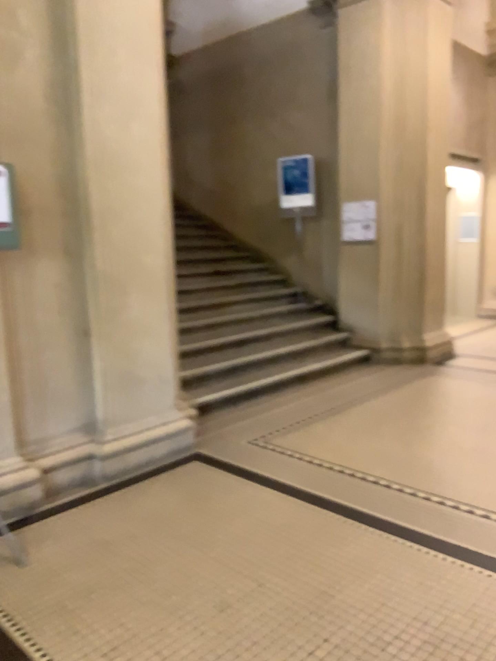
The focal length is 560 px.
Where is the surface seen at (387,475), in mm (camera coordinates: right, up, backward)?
(834, -883, -3359)

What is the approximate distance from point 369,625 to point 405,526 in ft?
2.58

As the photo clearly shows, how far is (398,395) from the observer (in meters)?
5.00

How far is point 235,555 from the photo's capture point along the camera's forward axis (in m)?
2.55

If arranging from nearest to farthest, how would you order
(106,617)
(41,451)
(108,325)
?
(106,617) < (41,451) < (108,325)

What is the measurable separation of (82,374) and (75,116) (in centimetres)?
152

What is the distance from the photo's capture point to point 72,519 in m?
2.94

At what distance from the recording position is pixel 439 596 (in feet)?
7.26

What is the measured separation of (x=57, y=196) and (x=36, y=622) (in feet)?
7.19

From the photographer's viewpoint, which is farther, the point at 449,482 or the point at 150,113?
the point at 150,113

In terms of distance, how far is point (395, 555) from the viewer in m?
2.52

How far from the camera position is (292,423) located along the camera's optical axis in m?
4.37

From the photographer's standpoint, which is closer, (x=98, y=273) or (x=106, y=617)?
(x=106, y=617)

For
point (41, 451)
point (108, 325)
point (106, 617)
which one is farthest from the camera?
point (108, 325)

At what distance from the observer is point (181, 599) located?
225 cm

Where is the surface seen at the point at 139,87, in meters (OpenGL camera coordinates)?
(-0.67, 1.48, -3.43)

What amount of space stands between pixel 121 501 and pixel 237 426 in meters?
1.40

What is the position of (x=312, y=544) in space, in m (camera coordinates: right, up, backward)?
(0.30, -1.02, -2.62)

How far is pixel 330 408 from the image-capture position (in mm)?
4707

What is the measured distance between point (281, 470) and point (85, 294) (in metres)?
1.62

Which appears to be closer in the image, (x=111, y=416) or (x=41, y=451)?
(x=41, y=451)

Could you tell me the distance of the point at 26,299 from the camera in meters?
3.09

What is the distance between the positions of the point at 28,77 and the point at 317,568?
2877 millimetres
